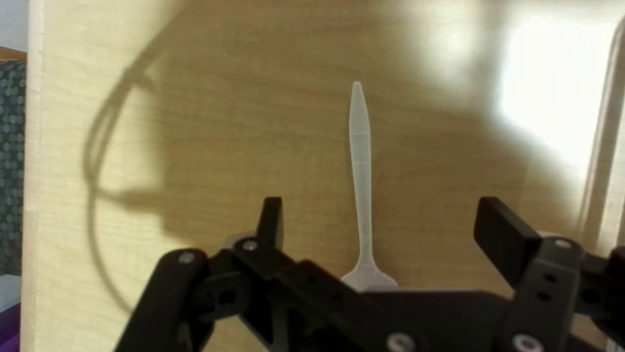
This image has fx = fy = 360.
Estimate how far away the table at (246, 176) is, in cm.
21.1
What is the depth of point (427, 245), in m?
0.188
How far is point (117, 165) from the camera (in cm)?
22.4
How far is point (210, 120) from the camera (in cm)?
20.8
